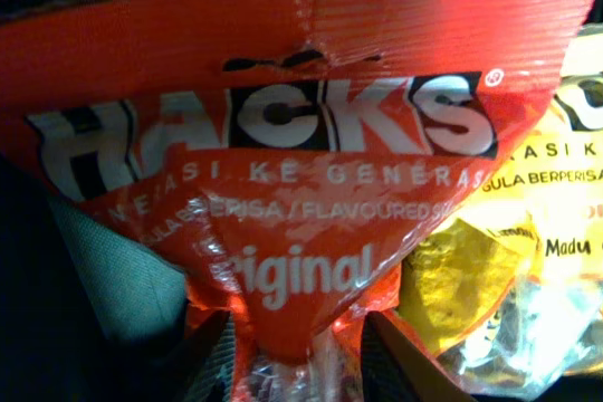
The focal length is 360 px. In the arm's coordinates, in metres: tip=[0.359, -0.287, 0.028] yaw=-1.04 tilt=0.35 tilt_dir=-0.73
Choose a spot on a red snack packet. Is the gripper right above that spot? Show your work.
Red snack packet: pixel (270, 135)
Where the gripper would land: (290, 329)
Gap right in the image ~ -0.007 m
Gap up in the image ~ 0.053 m
Image right, in the arm's axes = (cos(yaw), sin(yaw)) = (cos(-1.04), sin(-1.04)) = (0.506, -0.862)
Image up, in the arm's axes = (-sin(yaw), cos(yaw)) = (0.862, 0.506)
Move = gap right * image right + gap up * image up = -0.007 * (0.506, -0.862) + 0.053 * (0.862, 0.506) = (0.042, 0.033) m
Target = tip + move = (0.359, -0.287) + (0.042, 0.033) = (0.401, -0.254) m
Length of the move = sqrt(0.042**2 + 0.033**2) = 0.053 m
Lined up (within 0.02 m)? 0.053 >= 0.02, so no
